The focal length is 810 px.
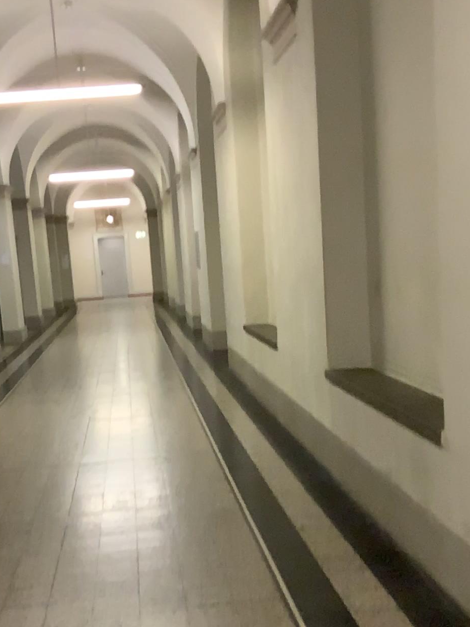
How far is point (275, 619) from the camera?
10.4ft

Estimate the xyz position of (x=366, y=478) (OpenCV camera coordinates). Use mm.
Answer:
(712, 895, 4365)

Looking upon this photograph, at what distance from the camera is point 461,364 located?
2.96m

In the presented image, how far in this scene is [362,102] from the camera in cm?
481

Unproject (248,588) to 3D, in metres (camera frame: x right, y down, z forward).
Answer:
(0.06, 1.21, 3.49)

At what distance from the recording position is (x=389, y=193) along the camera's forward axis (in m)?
4.62

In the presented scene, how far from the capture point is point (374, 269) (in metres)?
4.93

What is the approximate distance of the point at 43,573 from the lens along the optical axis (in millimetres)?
3760

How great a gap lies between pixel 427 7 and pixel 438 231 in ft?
3.43

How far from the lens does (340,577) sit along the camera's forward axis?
356 cm

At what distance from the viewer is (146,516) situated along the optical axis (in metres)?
4.55

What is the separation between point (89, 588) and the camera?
355cm

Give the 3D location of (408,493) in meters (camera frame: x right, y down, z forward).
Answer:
(0.81, 0.85, 3.78)
